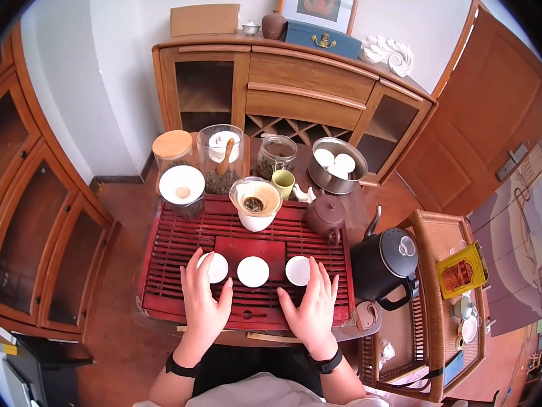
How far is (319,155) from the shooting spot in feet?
1.852

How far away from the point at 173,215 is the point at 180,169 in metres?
0.109

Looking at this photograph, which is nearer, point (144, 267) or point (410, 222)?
point (144, 267)

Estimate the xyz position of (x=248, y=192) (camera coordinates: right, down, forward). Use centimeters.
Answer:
(-4.1, -2.0, 37.5)

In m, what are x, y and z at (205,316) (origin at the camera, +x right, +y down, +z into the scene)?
(-0.099, 0.170, 0.271)

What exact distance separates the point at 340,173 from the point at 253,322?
423mm

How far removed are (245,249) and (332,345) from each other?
0.247m

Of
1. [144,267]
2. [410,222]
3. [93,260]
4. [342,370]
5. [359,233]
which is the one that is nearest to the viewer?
[342,370]

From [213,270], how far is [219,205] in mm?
179

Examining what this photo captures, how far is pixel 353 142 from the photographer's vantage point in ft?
3.486

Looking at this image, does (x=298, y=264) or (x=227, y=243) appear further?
(x=227, y=243)

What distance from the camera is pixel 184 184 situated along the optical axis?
0.377 m

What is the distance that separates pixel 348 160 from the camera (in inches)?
23.60

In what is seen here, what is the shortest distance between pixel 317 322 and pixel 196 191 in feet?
1.024

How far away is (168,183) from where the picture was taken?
35.4 centimetres

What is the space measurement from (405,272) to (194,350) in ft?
1.318

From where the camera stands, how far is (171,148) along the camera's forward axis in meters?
0.431

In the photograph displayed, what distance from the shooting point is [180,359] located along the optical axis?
0.819ft

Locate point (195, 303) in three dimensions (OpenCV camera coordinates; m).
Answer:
(-0.115, 0.151, 0.276)

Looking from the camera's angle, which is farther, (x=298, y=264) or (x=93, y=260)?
(x=93, y=260)

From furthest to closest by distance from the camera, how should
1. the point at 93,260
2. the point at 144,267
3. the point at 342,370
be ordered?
the point at 93,260, the point at 144,267, the point at 342,370

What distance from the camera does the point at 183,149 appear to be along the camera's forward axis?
17.14 inches

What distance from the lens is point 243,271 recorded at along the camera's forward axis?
329 millimetres
